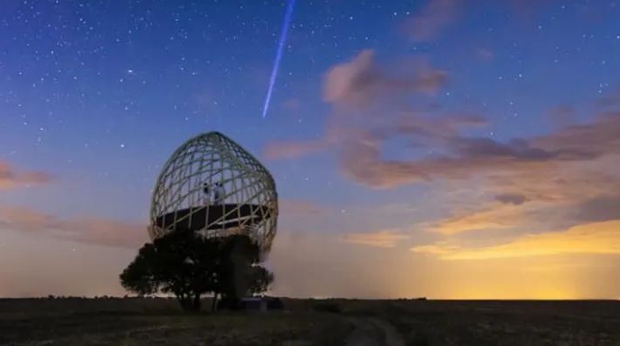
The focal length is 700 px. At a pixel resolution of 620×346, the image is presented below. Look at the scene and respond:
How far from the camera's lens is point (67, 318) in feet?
184

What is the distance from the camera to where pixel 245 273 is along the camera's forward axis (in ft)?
255

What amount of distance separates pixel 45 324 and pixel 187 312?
24107mm

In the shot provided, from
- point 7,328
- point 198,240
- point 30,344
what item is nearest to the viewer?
point 30,344

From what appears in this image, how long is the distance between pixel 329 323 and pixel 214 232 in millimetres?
29272

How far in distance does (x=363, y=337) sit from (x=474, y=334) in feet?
30.3

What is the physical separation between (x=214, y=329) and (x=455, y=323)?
2352 cm

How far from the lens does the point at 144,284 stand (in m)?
75.7

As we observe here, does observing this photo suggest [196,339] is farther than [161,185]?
No

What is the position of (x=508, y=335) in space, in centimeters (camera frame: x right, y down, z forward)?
(1206, 994, 4476)

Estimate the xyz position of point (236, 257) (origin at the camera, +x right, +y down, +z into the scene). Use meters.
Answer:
(-7.93, 9.13, 75.47)

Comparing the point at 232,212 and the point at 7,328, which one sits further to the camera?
the point at 232,212

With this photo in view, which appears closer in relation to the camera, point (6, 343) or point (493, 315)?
point (6, 343)

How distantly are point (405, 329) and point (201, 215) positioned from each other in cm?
3382

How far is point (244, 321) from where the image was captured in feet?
173

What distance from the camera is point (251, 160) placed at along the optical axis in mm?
77760

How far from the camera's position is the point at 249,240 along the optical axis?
78.1m

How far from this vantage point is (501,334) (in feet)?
152

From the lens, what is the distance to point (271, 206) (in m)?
79.9

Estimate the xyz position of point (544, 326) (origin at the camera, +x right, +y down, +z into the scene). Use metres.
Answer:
(18.65, 12.22, 58.76)

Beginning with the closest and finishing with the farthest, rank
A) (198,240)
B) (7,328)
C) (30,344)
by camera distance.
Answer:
(30,344)
(7,328)
(198,240)

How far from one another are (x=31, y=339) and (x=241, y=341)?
1066cm

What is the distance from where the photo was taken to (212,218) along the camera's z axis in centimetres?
7715
